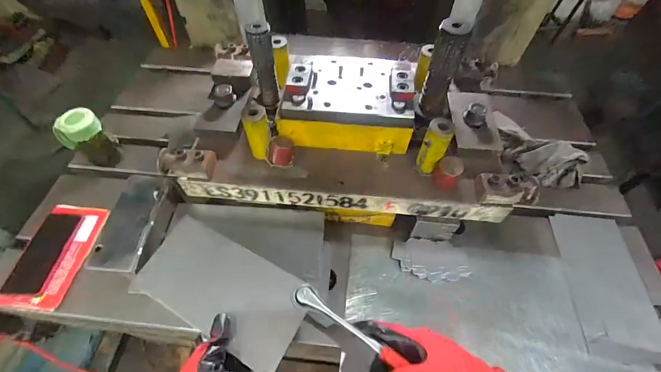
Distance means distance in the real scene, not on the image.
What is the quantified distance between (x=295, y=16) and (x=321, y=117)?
1632mm

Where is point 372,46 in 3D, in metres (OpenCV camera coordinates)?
(0.185, -0.619, 1.375)

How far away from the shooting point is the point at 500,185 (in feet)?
1.61

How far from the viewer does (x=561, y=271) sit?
580 mm

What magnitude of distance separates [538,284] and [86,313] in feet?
2.70

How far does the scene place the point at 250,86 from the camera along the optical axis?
2.088 feet

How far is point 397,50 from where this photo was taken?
135.8cm

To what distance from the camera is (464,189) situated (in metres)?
0.53

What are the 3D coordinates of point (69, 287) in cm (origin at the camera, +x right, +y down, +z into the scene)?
(-47.2, 18.4, 55.8)

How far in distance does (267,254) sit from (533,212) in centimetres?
58.5

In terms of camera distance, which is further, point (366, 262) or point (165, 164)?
point (366, 262)

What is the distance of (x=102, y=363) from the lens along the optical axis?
1.25 m

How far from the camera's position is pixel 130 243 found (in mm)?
475

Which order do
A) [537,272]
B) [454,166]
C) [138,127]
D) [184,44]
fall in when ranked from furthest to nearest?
[184,44], [138,127], [537,272], [454,166]

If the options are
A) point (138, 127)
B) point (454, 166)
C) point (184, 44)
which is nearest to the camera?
point (454, 166)

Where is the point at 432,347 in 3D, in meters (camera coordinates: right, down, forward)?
(0.112, 0.178, 0.339)

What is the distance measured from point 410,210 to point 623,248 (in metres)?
0.43

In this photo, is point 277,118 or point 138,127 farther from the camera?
point 138,127

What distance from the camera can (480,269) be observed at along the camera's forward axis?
567 millimetres

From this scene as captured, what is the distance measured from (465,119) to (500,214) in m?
0.19

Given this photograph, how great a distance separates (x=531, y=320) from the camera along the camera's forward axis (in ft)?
1.75

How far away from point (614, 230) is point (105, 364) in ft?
5.68
